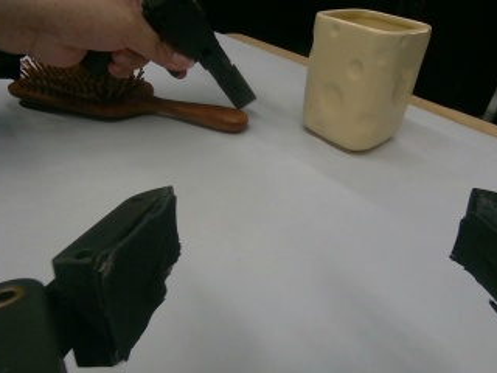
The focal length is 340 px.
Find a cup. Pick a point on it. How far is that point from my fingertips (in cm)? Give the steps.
Where the fingertips would meet: at (310, 205), depth ≈ 11.2 cm
Cup: at (370, 44), depth ≈ 26.0 cm
Ahead = object depth - fingertip depth = 26.0 - 11.2 = 14.8 cm
Right of the fingertips ≈ 5.8 cm
Down from the fingertips ≈ -11.6 cm
Straight-line distance = √(ahead² + right² + down²) = √(14.8² + 5.8² + (-11.6)²) = 19.7 cm
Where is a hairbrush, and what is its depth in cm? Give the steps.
Location: (62, 89)
Edges: (11, 83), (234, 107)
Size in pixels = √((234 - 11)² + (107 - 83)²) = 224 px
Physical size ≈ 22.3 cm
Distance = focal length × physical size / size in pixels = 340 × 22.3 / 224 = 33.8 cm
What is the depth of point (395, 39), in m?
0.256
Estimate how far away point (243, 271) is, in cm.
19.9
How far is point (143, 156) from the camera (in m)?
0.286
